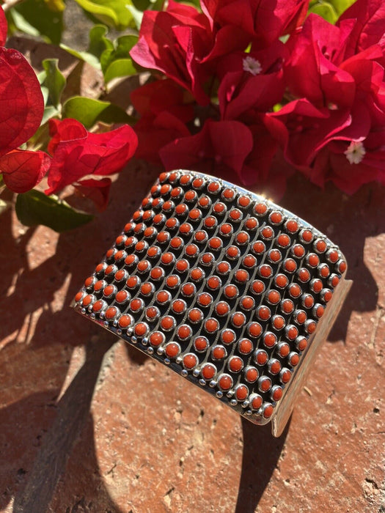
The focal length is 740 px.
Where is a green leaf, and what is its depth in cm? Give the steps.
Position in the image: (48, 212)
Edge pixels: (16, 203), (87, 222)
Span in pixels = √((87 - 16)² + (222 - 203)²) = 73 px
True span ≈ 2.1 cm
Distance = focal length × true span / span in pixels = 740 × 2.1 / 73 = 21.3 cm
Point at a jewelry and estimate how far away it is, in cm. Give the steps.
Position in the image: (221, 291)
Edge pixels: (125, 229), (316, 350)
Span in pixels = √((316 - 125)² + (350 - 229)²) = 226 px
True span ≈ 6.1 cm
Distance = focal length × true span / span in pixels = 740 × 6.1 / 226 = 20.0 cm
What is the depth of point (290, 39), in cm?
21.5
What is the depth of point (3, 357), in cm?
22.0
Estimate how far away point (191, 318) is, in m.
0.194
